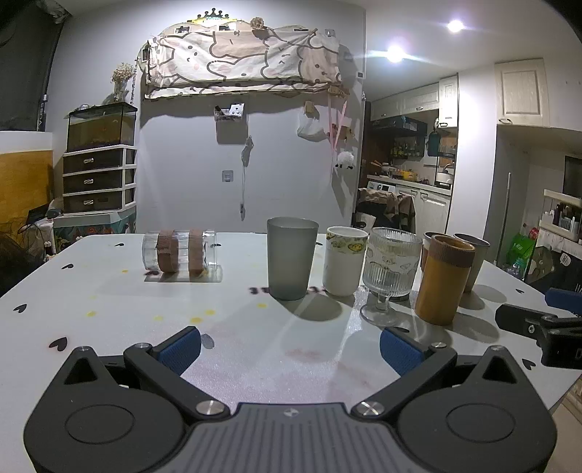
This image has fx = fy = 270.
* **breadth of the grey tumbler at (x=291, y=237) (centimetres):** 6.5
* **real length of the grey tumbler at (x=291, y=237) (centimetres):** 12.7
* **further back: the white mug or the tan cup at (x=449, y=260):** white mug
